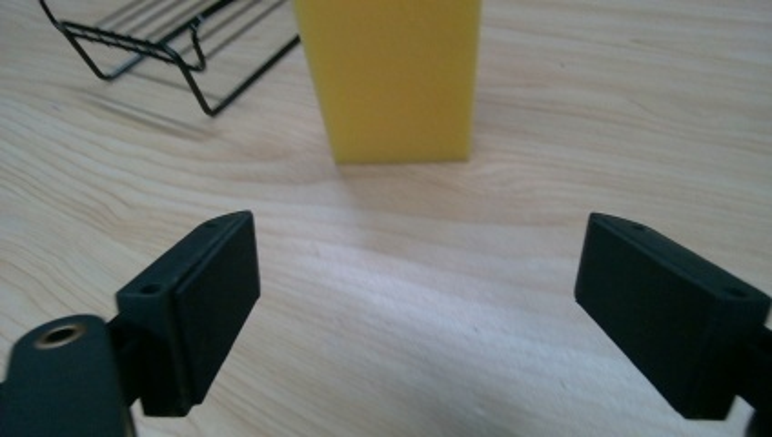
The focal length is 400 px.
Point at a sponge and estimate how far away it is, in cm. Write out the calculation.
Pixel: (390, 77)
Edge pixels: (314, 81), (474, 81)
Size in the image = 474 - 314 = 160 px
True size ≈ 6.7 cm
Distance from the camera = focal length · true size / size in the image = 400 · 6.7 / 160 = 16.8 cm
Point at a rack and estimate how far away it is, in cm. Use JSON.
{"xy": [166, 48], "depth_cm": 20.9}
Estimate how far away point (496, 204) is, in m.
0.183
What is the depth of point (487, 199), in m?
0.186
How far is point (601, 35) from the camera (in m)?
0.256
